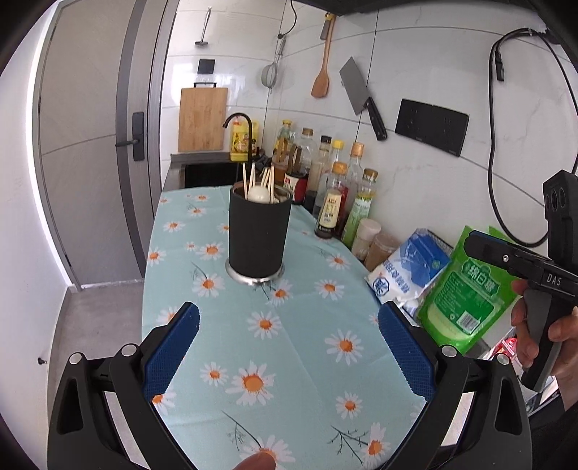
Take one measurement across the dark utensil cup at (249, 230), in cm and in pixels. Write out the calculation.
Physical size ≈ 9.9 cm
Opposite edges: (229, 228), (286, 234)
Size in pixels = sqrt((286 - 229)^2 + (234 - 228)^2) = 57 px
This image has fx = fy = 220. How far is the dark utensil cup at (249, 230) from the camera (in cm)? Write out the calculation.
Distance from the camera = focal length * physical size / size in pixels = 220 * 9.9 / 57 = 38.2 cm
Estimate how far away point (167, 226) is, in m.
0.52
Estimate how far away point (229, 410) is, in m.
0.21
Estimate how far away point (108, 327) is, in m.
1.01
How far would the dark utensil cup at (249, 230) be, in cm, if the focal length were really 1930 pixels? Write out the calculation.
Distance from the camera = focal length * physical size / size in pixels = 1930 * 9.9 / 57 = 335.2 cm
